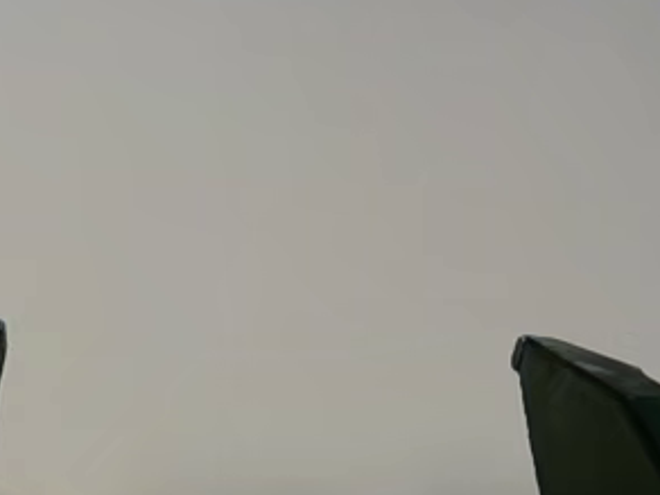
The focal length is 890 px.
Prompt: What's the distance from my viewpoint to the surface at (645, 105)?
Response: 0.363 m.

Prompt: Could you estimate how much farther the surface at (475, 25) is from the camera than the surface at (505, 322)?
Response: 0.110 m.

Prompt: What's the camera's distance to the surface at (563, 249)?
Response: 0.303 m.

